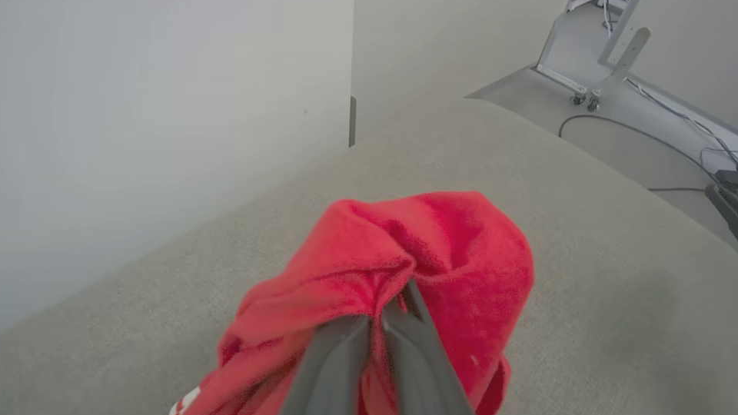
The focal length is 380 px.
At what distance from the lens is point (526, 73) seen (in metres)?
1.257

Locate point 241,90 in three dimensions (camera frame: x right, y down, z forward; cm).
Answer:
(-17.2, -15.8, 52.4)

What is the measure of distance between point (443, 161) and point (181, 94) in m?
0.344

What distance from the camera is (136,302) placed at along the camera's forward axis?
0.341 metres

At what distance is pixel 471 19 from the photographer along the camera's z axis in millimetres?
896

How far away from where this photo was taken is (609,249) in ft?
1.420

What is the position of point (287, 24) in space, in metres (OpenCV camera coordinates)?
(-0.108, -0.243, 0.516)

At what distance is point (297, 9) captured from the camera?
0.513 meters

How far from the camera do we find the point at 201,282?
0.358 meters

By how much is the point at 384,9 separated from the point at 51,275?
66.5cm

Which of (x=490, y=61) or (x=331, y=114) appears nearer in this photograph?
(x=331, y=114)

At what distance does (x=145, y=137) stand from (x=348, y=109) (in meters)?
0.340

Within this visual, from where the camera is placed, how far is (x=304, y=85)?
596mm

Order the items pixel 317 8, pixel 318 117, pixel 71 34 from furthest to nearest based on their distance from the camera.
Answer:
pixel 318 117 > pixel 317 8 > pixel 71 34

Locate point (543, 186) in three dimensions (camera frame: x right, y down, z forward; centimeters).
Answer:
(23.6, -2.9, 50.5)

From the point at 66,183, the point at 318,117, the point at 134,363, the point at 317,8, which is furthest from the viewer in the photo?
the point at 318,117

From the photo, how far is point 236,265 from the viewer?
372 mm

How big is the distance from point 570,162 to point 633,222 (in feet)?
0.424

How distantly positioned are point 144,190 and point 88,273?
140 millimetres

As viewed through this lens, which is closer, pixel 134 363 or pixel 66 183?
pixel 134 363

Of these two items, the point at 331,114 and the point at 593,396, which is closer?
the point at 593,396

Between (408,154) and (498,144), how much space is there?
0.488ft

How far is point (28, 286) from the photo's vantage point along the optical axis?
1.513ft
